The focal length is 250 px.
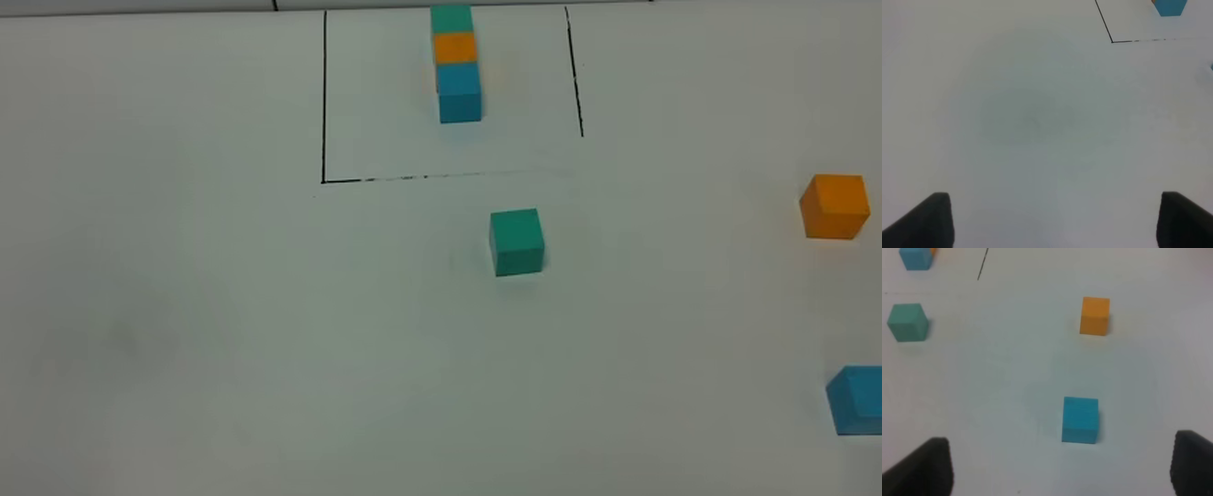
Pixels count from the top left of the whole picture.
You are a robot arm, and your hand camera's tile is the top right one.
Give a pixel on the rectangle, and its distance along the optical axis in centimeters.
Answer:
(1112,40), 28.9 centimeters

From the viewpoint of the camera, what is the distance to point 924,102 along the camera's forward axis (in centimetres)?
22.5

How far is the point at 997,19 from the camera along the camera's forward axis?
299 millimetres

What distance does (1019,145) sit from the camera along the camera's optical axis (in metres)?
0.21

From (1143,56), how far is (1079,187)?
0.16 metres

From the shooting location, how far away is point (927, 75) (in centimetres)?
24.3

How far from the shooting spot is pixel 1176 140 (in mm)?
219

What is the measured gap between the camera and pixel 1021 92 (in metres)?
0.24

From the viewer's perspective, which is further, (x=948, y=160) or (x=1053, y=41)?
(x=1053, y=41)

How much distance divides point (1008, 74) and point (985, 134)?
7.0cm

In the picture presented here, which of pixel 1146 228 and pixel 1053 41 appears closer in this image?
pixel 1146 228

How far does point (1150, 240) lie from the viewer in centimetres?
17.3

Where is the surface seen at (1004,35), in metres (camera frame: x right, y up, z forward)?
(-0.047, 0.086, 0.283)

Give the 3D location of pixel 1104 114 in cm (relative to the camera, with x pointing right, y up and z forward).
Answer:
(5.2, -0.1, 23.0)

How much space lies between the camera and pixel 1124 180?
196 millimetres

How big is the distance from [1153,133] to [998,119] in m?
0.13

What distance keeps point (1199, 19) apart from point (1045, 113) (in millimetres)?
246
